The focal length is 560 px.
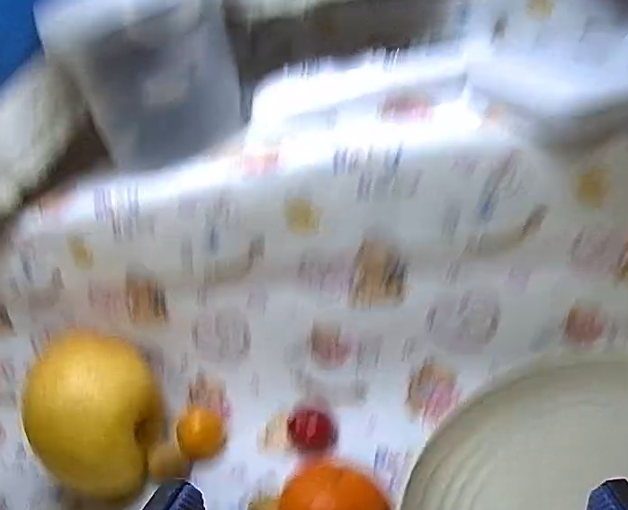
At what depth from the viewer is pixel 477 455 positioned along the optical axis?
24.1 cm

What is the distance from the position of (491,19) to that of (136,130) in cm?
20.9

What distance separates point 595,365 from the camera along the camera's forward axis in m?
0.251

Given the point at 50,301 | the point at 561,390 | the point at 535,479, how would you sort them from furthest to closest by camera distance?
the point at 50,301 → the point at 561,390 → the point at 535,479

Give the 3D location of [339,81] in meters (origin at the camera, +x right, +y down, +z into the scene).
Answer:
(0.011, -0.092, 0.281)

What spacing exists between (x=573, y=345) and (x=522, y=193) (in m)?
0.089

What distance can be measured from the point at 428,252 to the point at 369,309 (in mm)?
44

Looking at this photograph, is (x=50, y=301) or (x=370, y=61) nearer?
(x=370, y=61)

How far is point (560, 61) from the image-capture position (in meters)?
0.226

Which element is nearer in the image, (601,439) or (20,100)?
(601,439)

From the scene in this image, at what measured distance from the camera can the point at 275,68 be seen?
34.1 centimetres

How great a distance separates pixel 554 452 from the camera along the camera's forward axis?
234 millimetres

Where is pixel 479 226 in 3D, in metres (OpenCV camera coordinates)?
(0.074, -0.014, 0.243)

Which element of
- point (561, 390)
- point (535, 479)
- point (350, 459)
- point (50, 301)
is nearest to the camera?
point (535, 479)

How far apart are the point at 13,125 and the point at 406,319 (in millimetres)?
239

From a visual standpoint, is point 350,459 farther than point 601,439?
Yes

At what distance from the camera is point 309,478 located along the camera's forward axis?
22.1 cm

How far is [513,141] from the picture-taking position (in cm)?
22.3

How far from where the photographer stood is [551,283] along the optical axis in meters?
0.248

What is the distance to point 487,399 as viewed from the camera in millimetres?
253

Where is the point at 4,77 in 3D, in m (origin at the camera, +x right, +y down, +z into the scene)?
(-0.170, -0.100, 0.256)

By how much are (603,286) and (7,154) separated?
320 millimetres

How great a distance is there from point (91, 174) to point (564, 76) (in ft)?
0.887
